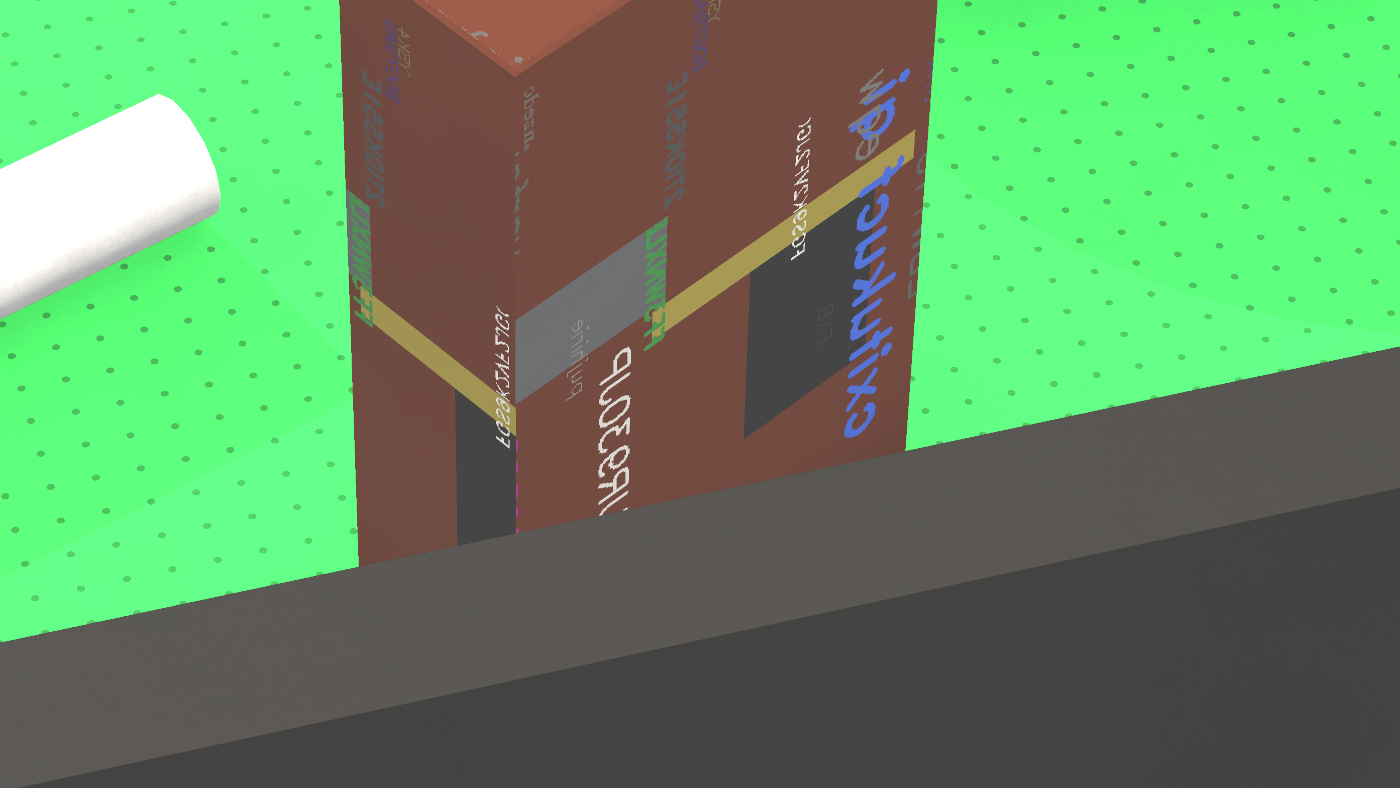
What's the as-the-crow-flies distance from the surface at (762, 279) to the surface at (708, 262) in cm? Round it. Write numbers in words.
Two centimetres.
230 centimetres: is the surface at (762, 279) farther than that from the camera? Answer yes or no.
No.
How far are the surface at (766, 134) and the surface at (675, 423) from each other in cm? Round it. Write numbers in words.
Six centimetres.
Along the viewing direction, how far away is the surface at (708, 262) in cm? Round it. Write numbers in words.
Ninety-four centimetres.
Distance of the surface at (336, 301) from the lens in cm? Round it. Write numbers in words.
One hundred seven centimetres.
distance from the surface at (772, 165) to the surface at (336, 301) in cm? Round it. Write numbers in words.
Fifteen centimetres.
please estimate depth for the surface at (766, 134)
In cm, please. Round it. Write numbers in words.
Ninety-three centimetres.
